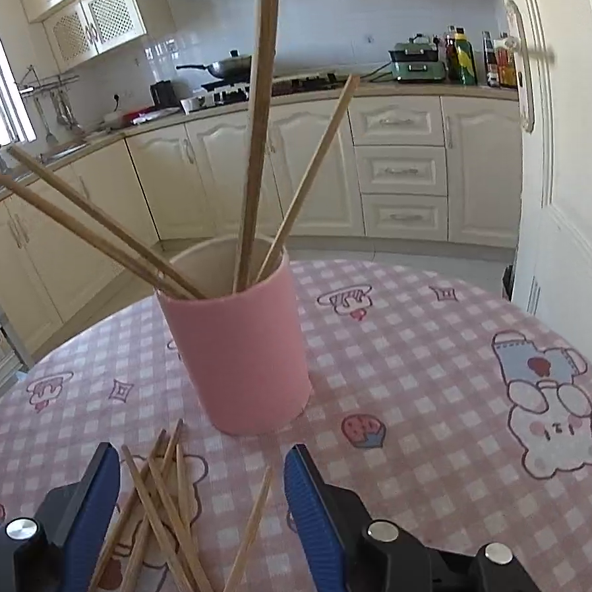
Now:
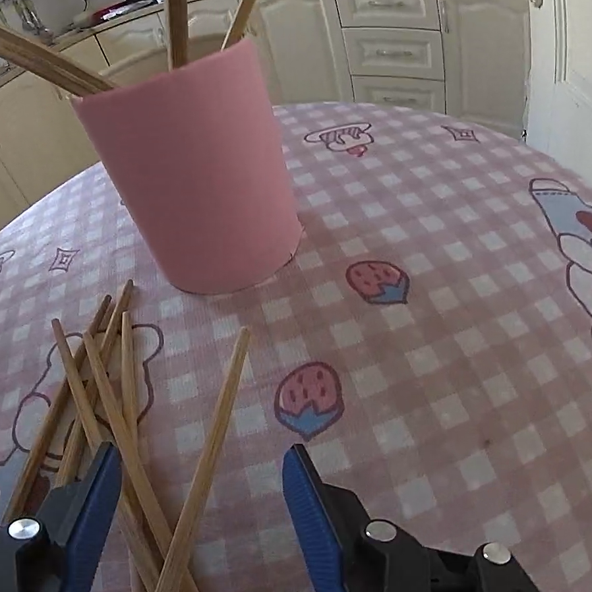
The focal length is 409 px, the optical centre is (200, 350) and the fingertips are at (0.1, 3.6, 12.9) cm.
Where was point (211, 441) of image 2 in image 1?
[246, 539]
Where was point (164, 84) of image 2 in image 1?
[228, 304]
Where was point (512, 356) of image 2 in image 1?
[455, 482]
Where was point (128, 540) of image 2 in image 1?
out of view
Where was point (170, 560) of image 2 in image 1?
out of view
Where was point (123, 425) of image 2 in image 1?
[181, 527]
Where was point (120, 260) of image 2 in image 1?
[170, 399]
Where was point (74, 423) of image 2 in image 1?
[141, 522]
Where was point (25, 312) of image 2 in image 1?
[90, 431]
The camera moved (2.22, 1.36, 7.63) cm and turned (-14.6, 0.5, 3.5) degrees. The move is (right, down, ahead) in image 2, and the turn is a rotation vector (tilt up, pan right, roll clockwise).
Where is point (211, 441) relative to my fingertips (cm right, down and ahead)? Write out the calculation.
In image 1: (246, 539)
Lens distortion: too large to triangulate
Estimated depth ≈ 13.9 cm
Right of the camera = (x - centre x) · depth / focal length = (211 - 200) · 13.9 / 409 = 0.4 cm
Down from the camera = (y - centre y) · depth / focal length = (441 - 350) · 13.9 / 409 = 3.1 cm
Offset = (right, down, depth) - fingertips = (0.4, 3.1, 13.9) - (0.1, 3.6, 12.9) = (0.3, -0.5, 1.0) cm
Would closing now pinch that exact spot? maybe
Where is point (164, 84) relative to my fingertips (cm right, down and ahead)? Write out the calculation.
In image 1: (228, 304)
Lens distortion: too large to triangulate
Estimated depth ≈ 11.4 cm
Right of the camera ≈ -1.2 cm
Down from the camera ≈ -8.8 cm
Offset = (right, down, depth) - fingertips = (-1.2, -8.8, 11.4) - (0.1, 3.6, 12.9) = (-1.3, -12.4, -1.5) cm
Would closing now pinch that exact spot? no
